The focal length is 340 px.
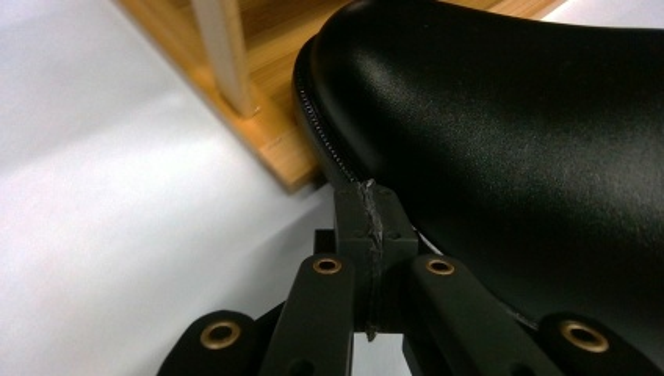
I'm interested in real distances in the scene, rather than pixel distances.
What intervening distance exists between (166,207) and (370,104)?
86 millimetres

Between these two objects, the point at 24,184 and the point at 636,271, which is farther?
the point at 24,184

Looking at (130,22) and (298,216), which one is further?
(130,22)

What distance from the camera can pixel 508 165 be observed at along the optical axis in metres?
0.086

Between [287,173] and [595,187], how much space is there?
95 millimetres

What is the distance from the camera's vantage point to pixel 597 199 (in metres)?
0.080

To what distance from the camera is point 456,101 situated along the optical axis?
0.094 m

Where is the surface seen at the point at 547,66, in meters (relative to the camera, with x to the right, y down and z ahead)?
(0.061, -0.034, 0.095)

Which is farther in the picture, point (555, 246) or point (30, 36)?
point (30, 36)

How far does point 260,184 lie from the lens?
5.39 inches

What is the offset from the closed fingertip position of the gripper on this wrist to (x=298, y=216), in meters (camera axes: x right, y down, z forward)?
(-0.023, 0.004, 0.018)

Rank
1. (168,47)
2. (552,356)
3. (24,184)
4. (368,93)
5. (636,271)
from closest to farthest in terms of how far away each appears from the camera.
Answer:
1. (552,356)
2. (636,271)
3. (368,93)
4. (24,184)
5. (168,47)

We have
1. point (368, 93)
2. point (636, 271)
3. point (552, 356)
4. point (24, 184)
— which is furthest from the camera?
point (24, 184)

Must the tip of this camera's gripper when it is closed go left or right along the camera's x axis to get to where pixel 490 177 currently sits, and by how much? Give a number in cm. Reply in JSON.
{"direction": "right", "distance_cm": 3.1}

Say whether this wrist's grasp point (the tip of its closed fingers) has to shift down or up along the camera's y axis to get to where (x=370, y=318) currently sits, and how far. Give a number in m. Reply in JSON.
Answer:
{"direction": "down", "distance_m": 0.023}

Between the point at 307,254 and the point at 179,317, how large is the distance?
47 mm

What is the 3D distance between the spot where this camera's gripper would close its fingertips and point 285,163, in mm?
38

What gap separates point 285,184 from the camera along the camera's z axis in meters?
0.133

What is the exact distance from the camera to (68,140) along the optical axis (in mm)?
140

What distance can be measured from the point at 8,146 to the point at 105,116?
0.037 meters

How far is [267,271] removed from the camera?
12.1 centimetres

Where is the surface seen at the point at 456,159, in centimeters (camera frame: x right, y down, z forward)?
(3.3, -0.8, 9.0)

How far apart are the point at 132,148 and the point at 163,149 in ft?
0.042

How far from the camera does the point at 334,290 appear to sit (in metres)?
0.065

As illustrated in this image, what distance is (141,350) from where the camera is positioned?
0.349 ft

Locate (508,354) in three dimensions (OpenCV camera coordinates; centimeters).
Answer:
(2.6, 2.4, 4.9)

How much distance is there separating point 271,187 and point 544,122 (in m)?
0.094
